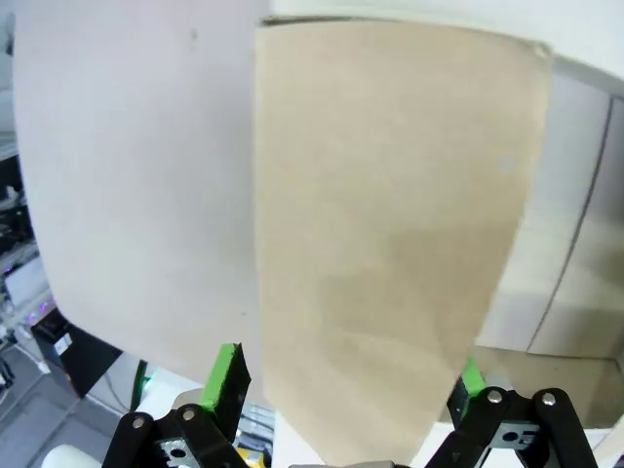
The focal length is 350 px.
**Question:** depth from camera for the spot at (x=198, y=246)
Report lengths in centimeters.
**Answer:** Somewhere near 34.6 cm.

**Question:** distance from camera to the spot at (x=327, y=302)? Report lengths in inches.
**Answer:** Estimated at 6.3 in.

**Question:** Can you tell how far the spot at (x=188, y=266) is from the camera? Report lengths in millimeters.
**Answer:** About 362 mm.

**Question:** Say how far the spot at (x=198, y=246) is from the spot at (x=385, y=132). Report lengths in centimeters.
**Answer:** Roughly 27.6 cm in a straight line.

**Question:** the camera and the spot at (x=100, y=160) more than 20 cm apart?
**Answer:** yes

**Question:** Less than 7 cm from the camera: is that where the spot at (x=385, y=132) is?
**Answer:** no

